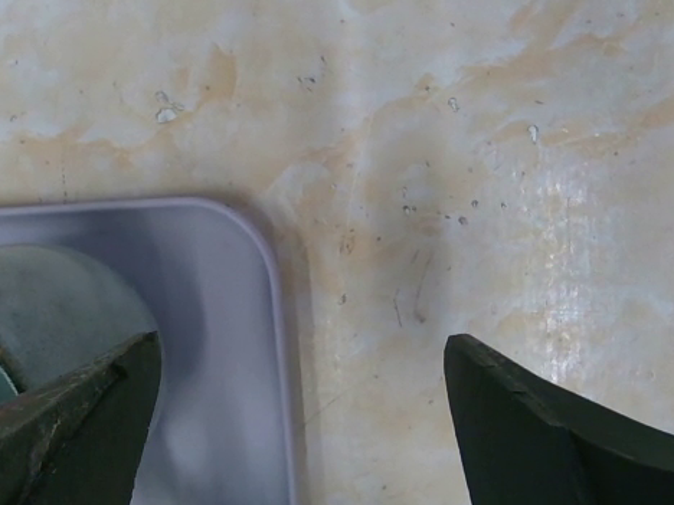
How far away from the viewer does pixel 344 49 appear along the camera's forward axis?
209mm

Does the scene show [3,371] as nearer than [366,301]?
Yes

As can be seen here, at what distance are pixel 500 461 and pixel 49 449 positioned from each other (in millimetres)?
80

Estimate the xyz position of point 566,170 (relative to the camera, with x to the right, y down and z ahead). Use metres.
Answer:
(0.082, -0.029, 0.205)

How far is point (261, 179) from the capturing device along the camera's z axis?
0.22 meters

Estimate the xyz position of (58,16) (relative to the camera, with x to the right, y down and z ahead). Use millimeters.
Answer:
(-111, -94, 221)

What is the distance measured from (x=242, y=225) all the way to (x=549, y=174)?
0.371 ft

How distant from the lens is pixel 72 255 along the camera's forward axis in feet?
0.66

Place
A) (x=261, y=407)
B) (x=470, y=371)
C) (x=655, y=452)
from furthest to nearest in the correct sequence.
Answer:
(x=261, y=407), (x=470, y=371), (x=655, y=452)

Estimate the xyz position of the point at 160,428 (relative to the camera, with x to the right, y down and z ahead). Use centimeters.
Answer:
(-7.6, 7.6, 23.8)

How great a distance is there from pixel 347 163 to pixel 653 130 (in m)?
0.11

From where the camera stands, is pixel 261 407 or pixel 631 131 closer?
pixel 631 131

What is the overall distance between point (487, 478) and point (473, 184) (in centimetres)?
12.0

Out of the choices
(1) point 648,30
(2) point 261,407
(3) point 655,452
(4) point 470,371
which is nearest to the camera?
(3) point 655,452

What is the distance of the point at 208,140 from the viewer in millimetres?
220

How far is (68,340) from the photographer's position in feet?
0.54

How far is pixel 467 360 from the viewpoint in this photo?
0.425ft

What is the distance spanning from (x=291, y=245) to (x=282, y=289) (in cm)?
1.8

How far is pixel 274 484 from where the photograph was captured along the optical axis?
0.771ft

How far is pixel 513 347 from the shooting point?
21.6 centimetres

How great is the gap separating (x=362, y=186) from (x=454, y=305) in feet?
0.19

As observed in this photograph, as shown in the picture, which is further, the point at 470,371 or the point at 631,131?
the point at 631,131

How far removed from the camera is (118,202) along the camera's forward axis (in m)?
0.22
